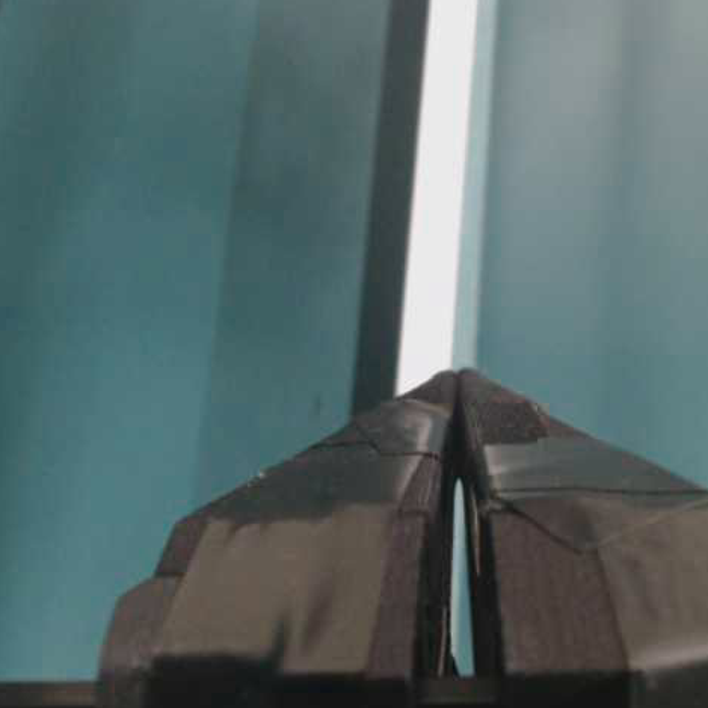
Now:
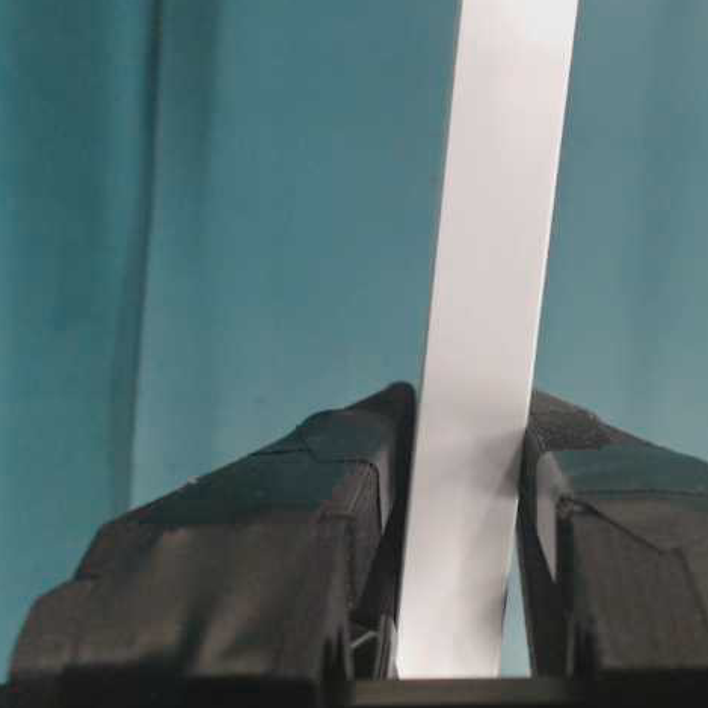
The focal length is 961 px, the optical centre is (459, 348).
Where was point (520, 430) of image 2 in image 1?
moved
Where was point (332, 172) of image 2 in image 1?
[166, 316]
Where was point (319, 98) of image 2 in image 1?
[150, 218]
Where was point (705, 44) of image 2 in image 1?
[668, 145]
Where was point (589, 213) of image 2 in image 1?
[535, 363]
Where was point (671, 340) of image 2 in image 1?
hidden
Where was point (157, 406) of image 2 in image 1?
out of view
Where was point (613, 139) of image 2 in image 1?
[560, 264]
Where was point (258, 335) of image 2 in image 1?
[42, 561]
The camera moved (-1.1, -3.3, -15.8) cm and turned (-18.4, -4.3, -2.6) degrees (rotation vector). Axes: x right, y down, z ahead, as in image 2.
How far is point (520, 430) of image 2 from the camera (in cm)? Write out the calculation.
Match in image 1: it moved, so can't triangulate
Depth ≈ 12.8 cm
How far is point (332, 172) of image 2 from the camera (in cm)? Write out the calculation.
Match in image 1: (166, 316)
Lens distortion: small
Without the rotation = (166, 316) rotated by (18.4, 4.3, 2.6) degrees = (236, -16)
Disparity in y = -16 - 172 = -188 px
Pixels from centre = -16 - 348 = -364 px
Depth = (focal length × move down - pixels from centre × move ahead) / disparity = (961 × (-3.3) - (-364) × (-15.8)) / (-188) = (-3171.3 - 5751.2) / (-188) = -8922.5 / (-188) = 47.5 cm
